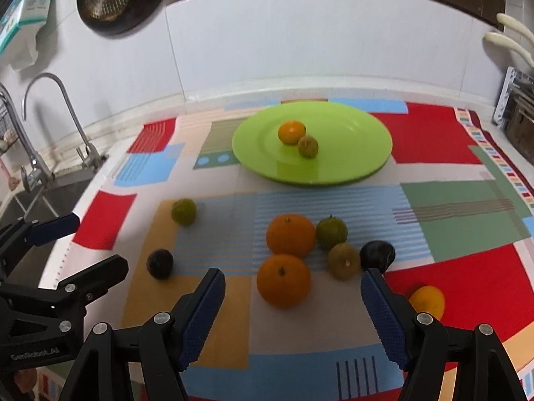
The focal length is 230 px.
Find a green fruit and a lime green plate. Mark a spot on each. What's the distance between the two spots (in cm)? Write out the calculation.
Green fruit: pixel (184, 212), depth: about 21.6 cm
Lime green plate: pixel (349, 167), depth: about 25.8 cm
Difference in the image plane: about 18.2 cm
Depth difference = 25.8 - 21.6 = 4.2 cm
Straight-line distance = sqrt(difference in the image plane^2 + depth difference^2) = sqrt(18.2^2 + 4.2^2) = 18.7 cm
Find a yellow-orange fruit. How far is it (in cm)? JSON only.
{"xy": [427, 302], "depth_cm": 13.5}
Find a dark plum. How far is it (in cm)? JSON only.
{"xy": [159, 263], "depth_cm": 17.5}
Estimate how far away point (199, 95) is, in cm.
38.1
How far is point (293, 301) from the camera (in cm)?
15.2
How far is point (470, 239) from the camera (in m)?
0.193
